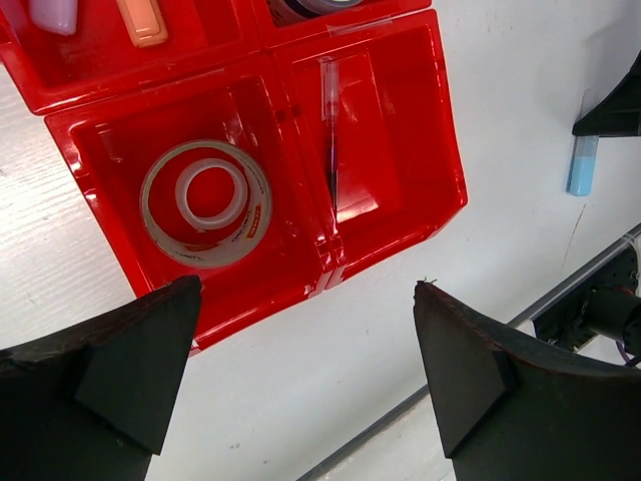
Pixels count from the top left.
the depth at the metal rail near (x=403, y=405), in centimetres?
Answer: 44.3 cm.
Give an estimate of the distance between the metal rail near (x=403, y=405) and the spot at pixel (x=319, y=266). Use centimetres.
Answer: 25.8 cm.
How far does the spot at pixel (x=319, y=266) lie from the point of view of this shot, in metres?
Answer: 0.270 m.
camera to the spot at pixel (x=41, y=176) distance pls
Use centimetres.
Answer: 25.3 cm.
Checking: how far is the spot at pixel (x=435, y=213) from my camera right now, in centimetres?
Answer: 33.6 cm.
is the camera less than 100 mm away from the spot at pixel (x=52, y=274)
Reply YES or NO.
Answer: NO.
